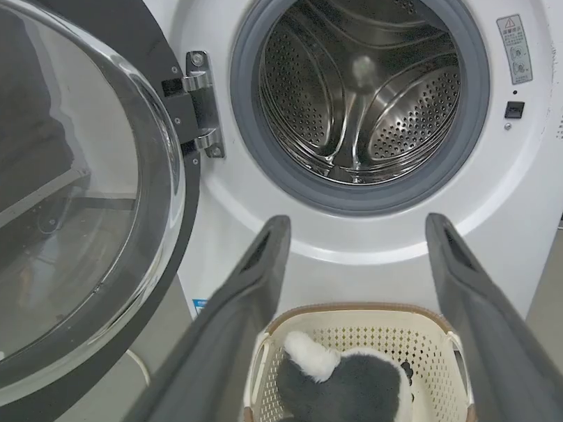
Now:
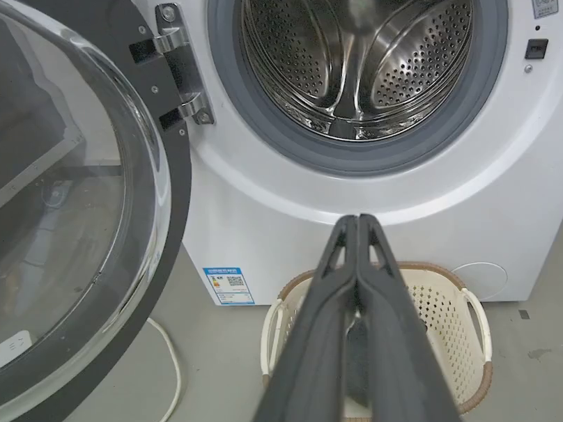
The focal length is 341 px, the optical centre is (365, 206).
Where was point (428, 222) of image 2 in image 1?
[417, 263]
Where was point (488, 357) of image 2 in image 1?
[471, 401]
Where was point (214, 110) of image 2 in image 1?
[226, 145]
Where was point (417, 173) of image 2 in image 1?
[408, 216]
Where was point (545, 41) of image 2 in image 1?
[521, 103]
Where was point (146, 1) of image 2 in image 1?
[180, 47]
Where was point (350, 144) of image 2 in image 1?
[347, 186]
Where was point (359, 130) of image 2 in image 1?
[356, 178]
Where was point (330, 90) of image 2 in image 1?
[330, 140]
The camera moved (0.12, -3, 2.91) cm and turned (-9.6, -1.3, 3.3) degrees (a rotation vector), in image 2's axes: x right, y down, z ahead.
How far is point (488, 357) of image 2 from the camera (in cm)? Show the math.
Match in image 1: (471, 401)
Lens distortion: small
With the camera's turn undone = (471, 401) rotated by (9.6, 1.3, -3.3) degrees = (480, 326)
Parallax in y = 326 - 357 = -31 px
Pixels from centre = 326 - 206 = 120 px
Depth = (focal length * move down - pixels from centre * move ahead) / parallax = (341 * (-3) - 120 * 2.91) / (-31) = (-1023 - 349.2) / (-31) = -1372.2 / (-31) = 44.3 cm
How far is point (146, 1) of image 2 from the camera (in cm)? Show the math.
Match in image 1: (180, 47)
Lens distortion: too large to triangulate
Estimated depth: about 35.9 cm
